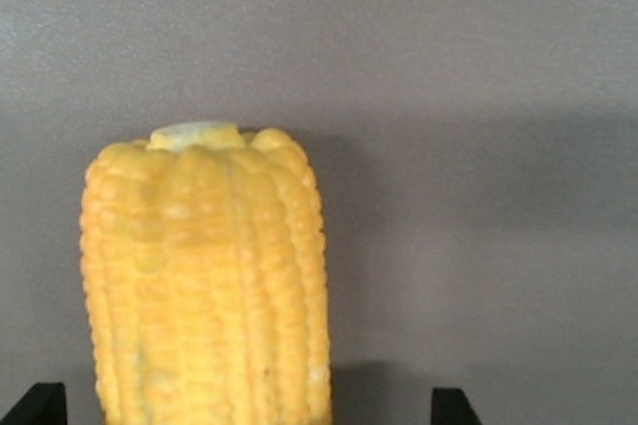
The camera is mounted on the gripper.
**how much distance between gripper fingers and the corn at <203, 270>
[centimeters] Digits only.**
6.7

